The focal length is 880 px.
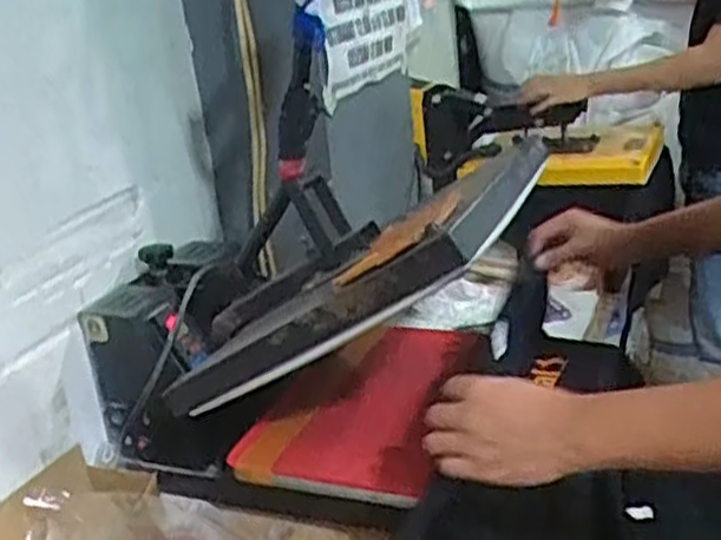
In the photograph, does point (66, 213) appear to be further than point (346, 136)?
No

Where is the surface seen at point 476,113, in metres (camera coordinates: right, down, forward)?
(0.231, -0.312, 1.759)

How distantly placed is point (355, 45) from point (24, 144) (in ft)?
1.498

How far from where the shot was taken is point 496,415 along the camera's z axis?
741 millimetres

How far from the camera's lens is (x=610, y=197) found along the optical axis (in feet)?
5.547

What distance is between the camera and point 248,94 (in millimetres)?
1142

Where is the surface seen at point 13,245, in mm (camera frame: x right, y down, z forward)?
(-369, -26, 933)

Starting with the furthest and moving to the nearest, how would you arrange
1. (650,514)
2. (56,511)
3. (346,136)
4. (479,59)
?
(479,59) > (650,514) > (346,136) > (56,511)

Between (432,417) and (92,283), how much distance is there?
1.593ft

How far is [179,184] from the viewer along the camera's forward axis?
46.61 inches

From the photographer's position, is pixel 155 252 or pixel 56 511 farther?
pixel 155 252

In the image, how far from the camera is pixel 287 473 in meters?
0.957

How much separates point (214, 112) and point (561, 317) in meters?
0.629

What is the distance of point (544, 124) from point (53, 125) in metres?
1.007

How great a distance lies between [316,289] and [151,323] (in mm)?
200

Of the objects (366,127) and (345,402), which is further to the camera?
(366,127)

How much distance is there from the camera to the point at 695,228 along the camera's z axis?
1149mm

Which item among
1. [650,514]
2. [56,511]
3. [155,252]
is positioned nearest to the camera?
[56,511]

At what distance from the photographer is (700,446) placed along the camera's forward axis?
2.172 feet

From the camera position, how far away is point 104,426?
1078 mm

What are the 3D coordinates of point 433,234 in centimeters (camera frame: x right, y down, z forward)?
(6.6, -3.2, 78.8)

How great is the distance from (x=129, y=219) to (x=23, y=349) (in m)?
0.221

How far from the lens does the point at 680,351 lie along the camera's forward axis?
2.272 metres
